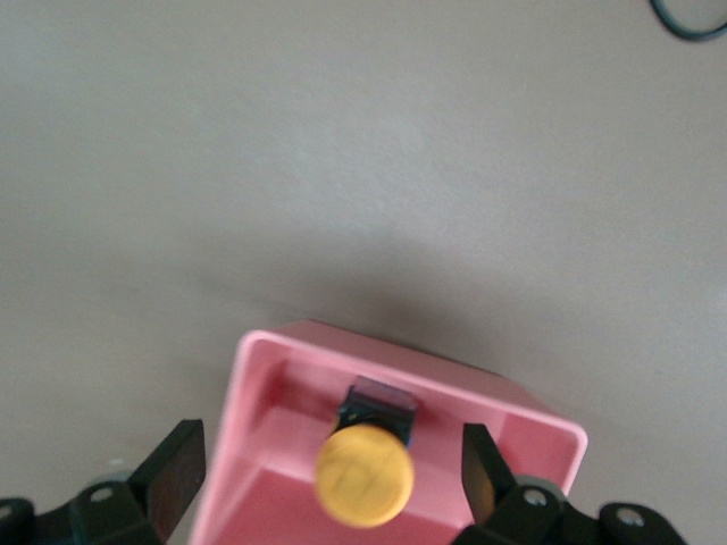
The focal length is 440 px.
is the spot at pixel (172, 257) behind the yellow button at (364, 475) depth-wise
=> yep
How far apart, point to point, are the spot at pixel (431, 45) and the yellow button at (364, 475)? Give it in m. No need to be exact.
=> 0.21m
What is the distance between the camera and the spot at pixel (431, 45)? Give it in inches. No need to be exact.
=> 9in
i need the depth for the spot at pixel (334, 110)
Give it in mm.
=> 234mm
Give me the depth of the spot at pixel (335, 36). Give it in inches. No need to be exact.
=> 9in
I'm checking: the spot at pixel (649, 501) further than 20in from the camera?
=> nope
